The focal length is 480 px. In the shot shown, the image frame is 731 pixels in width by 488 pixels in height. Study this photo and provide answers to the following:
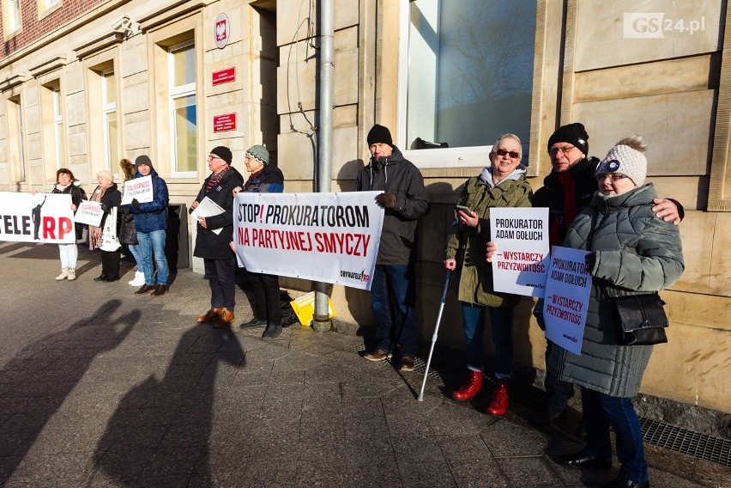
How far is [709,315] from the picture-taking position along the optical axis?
3152 mm

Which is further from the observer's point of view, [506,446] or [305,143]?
[305,143]

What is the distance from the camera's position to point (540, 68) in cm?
380

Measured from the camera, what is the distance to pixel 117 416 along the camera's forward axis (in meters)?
3.28

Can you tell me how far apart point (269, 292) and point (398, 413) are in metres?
2.26

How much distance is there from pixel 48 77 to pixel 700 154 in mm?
14061

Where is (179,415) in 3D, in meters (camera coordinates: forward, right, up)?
(3.29, -1.27, -1.17)

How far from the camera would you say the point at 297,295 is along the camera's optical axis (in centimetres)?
607

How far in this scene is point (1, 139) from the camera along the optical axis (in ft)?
50.0

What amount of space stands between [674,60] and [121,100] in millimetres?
9403

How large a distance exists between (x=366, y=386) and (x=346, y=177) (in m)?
2.37

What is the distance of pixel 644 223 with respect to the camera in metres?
2.32

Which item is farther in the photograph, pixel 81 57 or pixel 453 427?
pixel 81 57

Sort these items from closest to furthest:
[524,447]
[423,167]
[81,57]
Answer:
[524,447]
[423,167]
[81,57]

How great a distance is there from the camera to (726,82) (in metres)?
3.01

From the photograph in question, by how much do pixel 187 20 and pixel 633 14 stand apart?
22.6ft

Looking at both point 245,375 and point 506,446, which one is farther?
point 245,375

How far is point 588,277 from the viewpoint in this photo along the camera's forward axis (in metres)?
2.47

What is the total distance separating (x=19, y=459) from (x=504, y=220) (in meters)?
3.25

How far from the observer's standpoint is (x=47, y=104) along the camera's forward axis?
1283 centimetres

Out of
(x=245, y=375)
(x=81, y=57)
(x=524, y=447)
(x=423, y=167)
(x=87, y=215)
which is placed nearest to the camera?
(x=524, y=447)

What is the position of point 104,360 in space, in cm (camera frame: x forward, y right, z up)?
(432, -235, -104)

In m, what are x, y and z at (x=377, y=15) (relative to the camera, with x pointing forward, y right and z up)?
(4.92, 0.12, 2.33)
